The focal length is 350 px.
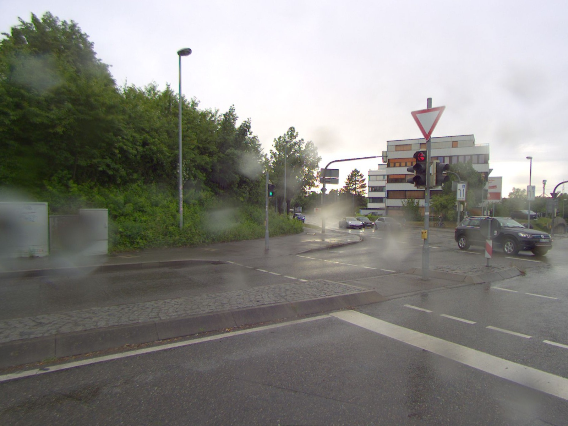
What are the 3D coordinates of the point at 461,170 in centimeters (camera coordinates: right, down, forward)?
(3008, -694, 5817)

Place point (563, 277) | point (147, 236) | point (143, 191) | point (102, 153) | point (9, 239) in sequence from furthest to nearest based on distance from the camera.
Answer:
point (143, 191) → point (102, 153) → point (147, 236) → point (9, 239) → point (563, 277)

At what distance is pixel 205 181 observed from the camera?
73.8 ft

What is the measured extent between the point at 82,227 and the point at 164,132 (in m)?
9.43

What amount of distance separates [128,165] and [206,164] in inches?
195

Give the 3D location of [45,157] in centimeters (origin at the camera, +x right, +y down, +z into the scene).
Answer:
(-1041, -235, 1568)

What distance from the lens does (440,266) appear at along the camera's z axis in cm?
925

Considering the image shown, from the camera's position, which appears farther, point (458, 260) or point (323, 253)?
point (323, 253)

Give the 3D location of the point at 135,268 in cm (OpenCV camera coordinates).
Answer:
(-398, 142, 948)

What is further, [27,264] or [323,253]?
[323,253]

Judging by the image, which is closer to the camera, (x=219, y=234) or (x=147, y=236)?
(x=147, y=236)

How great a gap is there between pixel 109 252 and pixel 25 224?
2.53 meters

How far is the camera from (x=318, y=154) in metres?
49.4

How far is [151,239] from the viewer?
13.7m

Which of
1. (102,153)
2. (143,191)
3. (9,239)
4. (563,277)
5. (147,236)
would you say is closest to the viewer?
(563,277)

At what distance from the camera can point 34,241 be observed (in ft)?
34.7

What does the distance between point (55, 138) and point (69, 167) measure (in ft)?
5.41

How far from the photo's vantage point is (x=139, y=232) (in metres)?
13.4

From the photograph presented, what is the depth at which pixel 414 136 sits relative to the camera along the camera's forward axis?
839cm

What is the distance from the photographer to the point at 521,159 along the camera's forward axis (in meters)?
36.1

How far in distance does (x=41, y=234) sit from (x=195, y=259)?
14.9ft

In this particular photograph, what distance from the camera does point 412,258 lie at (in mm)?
12363

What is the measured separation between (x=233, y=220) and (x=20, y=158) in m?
8.97
